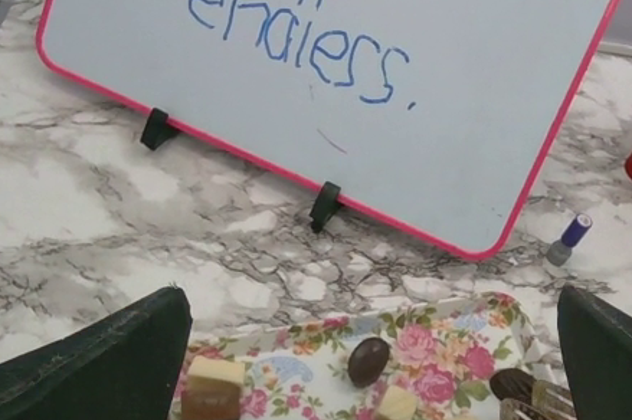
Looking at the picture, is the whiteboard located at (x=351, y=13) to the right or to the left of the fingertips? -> Left
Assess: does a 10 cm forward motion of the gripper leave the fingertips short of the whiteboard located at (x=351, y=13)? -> Yes
